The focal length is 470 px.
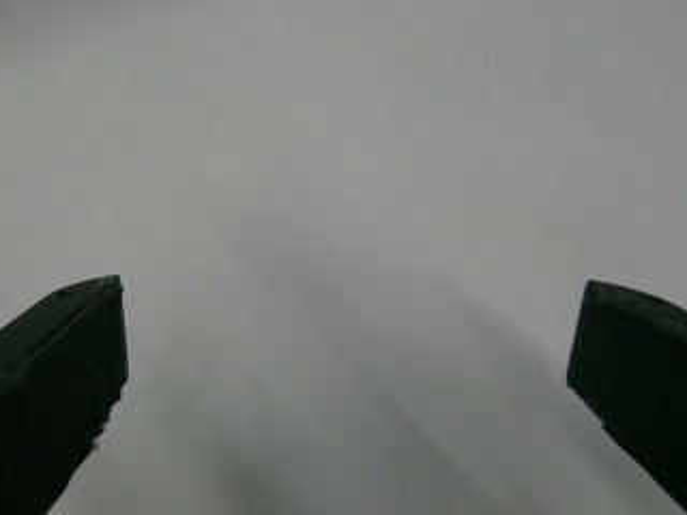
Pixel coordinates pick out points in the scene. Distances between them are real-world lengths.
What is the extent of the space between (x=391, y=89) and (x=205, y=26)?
0.106 metres

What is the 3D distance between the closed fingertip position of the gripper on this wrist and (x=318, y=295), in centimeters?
3.8

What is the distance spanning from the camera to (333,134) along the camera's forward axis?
7.80 inches

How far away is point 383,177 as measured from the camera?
186 millimetres

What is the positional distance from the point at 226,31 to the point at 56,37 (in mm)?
85

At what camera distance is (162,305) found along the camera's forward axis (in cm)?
14.1

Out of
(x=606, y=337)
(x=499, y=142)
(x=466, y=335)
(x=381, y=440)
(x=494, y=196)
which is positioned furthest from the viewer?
(x=499, y=142)

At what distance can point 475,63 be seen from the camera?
9.62 inches

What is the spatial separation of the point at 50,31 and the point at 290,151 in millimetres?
151

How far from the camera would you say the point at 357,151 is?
193mm

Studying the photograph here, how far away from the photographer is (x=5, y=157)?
0.557ft

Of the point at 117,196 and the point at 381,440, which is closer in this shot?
the point at 381,440

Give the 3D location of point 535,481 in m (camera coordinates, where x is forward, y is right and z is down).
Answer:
(0.124, 0.049, 0.058)

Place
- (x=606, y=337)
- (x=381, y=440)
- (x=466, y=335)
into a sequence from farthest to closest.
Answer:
(x=466, y=335), (x=381, y=440), (x=606, y=337)

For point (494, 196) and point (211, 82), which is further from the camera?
point (211, 82)

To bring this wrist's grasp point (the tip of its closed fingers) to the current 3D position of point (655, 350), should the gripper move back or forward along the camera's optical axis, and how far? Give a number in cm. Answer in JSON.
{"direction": "back", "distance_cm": 3.9}

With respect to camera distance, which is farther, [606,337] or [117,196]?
[117,196]

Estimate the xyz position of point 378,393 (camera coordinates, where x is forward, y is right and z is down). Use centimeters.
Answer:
(13.3, 1.0, 3.8)

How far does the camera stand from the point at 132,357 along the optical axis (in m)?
0.129

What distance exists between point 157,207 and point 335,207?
0.213ft

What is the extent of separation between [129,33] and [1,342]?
221mm

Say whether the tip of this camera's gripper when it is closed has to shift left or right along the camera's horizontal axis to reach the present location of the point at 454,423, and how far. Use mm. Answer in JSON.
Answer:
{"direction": "right", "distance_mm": 31}

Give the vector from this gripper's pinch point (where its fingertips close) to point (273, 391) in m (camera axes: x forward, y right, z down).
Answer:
(0.016, -0.018, 0.031)

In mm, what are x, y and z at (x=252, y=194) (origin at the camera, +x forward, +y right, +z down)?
(172, -34, -24)

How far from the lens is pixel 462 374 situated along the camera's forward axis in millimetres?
139

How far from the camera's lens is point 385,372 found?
0.449ft

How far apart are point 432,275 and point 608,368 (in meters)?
0.079
